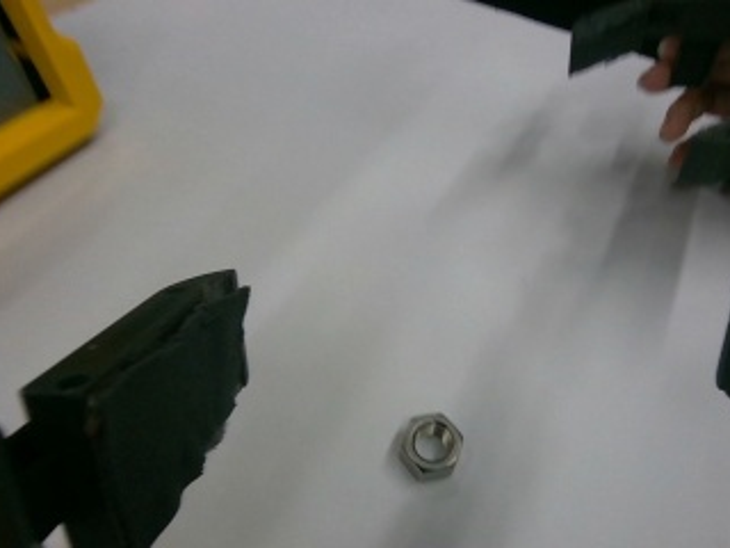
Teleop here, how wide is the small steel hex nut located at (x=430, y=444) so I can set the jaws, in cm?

Close to 2.4 centimeters.

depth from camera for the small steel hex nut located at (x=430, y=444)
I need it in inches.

7.3 inches, roughly.

